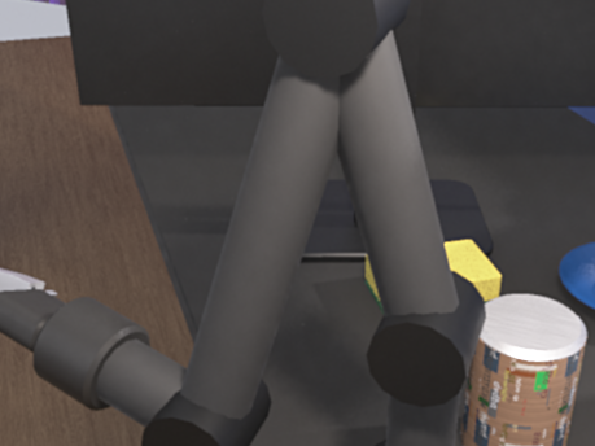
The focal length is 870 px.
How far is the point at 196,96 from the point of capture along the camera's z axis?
85.4 centimetres

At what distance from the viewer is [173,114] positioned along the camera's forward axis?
1.197m

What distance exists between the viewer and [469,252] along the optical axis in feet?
2.620

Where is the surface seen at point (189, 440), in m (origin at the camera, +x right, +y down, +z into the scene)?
(-0.061, 0.123, 0.494)

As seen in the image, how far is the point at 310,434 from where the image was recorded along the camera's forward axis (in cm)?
63.3

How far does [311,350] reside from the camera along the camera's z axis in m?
0.723

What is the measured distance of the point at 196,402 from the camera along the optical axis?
1.640 feet

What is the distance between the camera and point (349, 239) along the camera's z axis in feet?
2.850

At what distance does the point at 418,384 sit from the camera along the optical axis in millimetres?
481

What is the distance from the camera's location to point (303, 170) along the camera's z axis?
44.3 centimetres
